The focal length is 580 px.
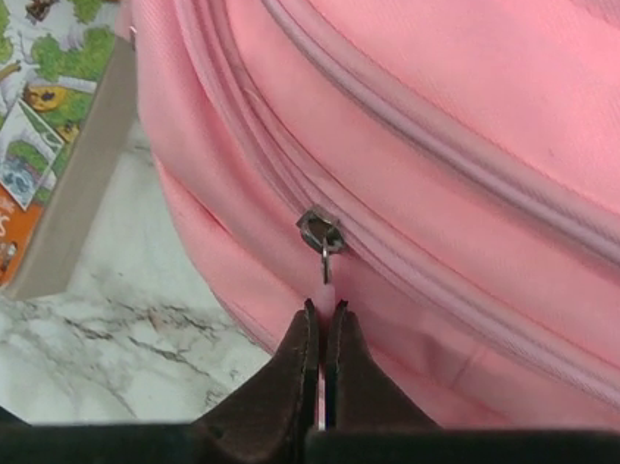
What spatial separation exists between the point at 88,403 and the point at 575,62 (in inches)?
11.25

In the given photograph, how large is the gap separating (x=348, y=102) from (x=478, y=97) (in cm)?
2.9

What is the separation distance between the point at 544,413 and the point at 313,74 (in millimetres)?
105

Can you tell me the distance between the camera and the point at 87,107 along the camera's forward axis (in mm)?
260

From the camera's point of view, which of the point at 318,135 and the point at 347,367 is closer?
the point at 347,367

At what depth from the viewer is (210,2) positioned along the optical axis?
0.141 metres

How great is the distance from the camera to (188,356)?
28.5 cm

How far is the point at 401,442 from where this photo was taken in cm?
3.3

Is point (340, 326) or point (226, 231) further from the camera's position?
point (226, 231)

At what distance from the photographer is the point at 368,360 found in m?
0.108

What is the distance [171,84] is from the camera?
142 mm

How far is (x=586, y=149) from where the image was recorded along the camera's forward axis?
4.66 inches

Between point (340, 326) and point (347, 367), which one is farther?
point (340, 326)

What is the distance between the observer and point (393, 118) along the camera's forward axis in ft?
0.419

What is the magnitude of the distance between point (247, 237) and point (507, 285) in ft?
0.222

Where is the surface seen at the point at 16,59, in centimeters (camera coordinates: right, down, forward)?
(-13.5, -8.0, 27.9)

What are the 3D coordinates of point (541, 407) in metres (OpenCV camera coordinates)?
(0.061, 0.047, 0.147)

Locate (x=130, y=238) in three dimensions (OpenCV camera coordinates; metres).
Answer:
(-0.089, 0.004, 0.294)

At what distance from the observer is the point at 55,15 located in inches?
10.62

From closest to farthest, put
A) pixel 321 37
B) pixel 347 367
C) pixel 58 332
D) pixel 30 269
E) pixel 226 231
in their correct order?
pixel 347 367 < pixel 321 37 < pixel 226 231 < pixel 30 269 < pixel 58 332

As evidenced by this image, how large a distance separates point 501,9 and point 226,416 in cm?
9.7

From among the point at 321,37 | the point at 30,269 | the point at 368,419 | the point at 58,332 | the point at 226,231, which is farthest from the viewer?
the point at 58,332

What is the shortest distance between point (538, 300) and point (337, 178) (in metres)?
0.056
